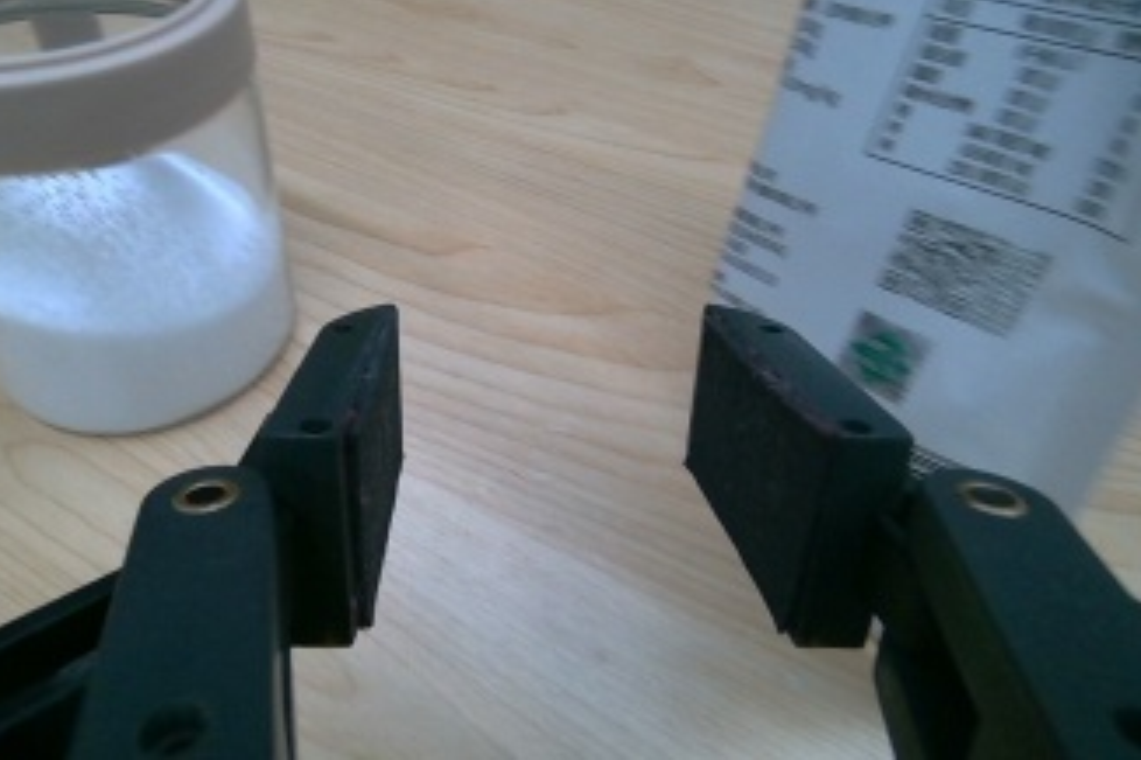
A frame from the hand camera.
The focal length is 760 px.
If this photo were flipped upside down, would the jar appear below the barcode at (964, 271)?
yes
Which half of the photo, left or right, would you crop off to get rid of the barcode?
right
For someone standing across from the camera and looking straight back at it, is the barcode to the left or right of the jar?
left
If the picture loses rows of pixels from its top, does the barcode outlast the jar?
yes
